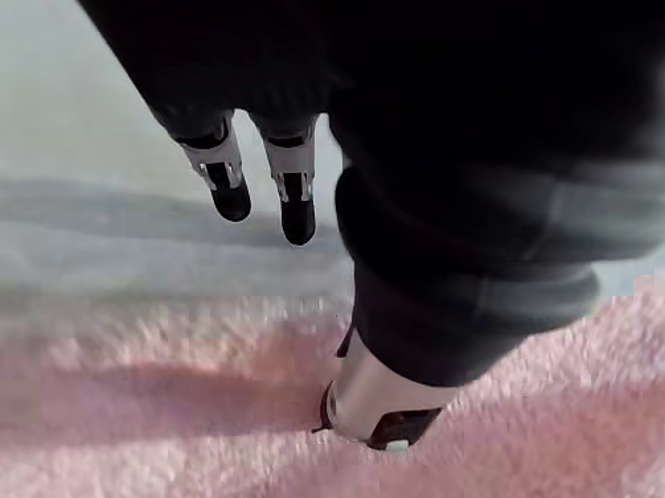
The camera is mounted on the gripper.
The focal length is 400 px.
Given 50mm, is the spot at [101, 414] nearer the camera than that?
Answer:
nope
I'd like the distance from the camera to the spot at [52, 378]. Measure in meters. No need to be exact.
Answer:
roughly 0.12m
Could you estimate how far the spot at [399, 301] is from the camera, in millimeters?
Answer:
roughly 70mm
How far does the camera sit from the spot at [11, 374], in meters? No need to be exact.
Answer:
roughly 0.12m
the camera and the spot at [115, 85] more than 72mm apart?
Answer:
yep
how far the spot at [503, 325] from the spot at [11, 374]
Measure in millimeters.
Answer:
roughly 140mm
